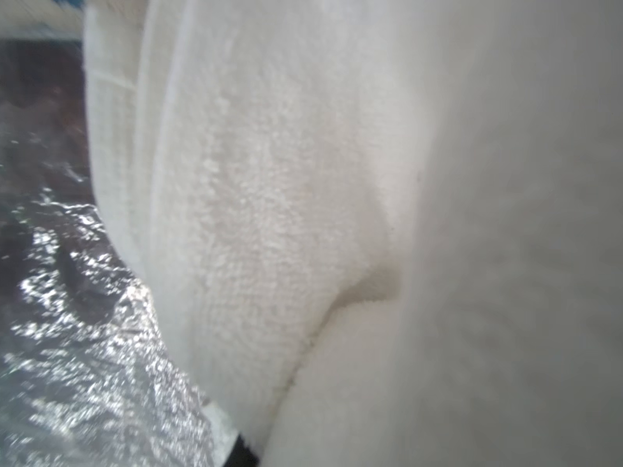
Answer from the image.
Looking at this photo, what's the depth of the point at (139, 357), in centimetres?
15.3cm.
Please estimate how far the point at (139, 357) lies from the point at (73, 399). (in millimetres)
49mm.
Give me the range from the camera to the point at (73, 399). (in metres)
0.154m.
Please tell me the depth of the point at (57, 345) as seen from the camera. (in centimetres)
14.9cm.
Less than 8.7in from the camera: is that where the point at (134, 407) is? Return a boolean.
True
